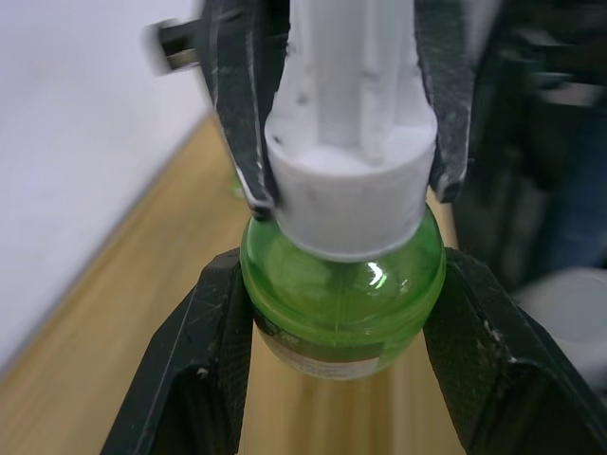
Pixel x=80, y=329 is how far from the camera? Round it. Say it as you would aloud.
Twenty-six centimetres

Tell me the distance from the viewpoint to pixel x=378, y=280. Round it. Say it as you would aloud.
Six centimetres

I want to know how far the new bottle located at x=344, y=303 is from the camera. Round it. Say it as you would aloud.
Six centimetres

